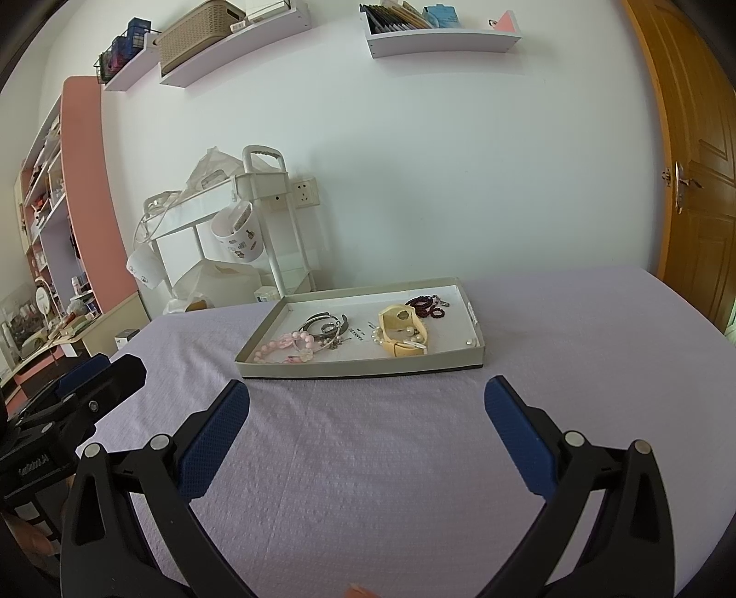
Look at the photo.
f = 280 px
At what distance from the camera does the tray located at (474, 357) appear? approximately 27.5 centimeters
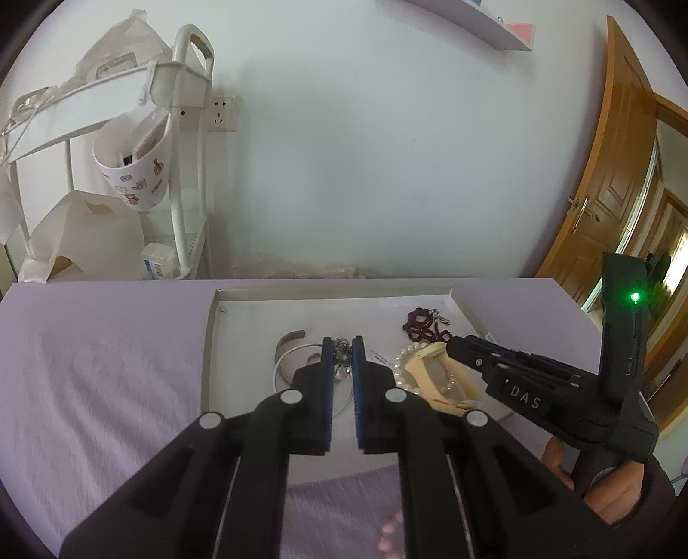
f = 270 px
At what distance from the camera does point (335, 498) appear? approximately 14.0 centimeters
